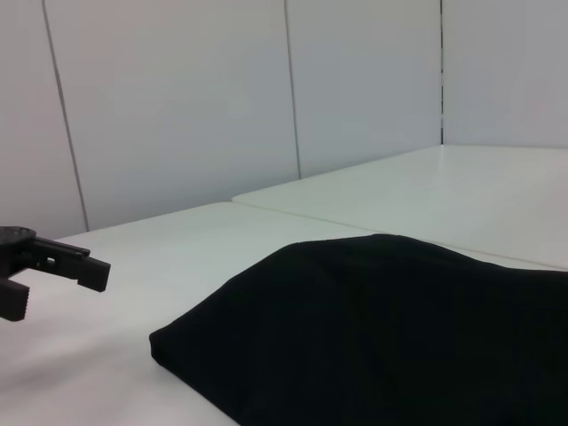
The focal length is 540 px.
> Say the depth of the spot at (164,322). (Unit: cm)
Looks like 45 centimeters.
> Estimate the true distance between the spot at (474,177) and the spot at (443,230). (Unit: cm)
Around 31 centimeters.
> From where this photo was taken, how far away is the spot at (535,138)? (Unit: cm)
That's 108 centimeters.
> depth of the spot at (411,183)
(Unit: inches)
Looks like 35 inches.
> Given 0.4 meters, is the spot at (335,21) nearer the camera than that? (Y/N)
N
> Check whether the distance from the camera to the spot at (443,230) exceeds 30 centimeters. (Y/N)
Y
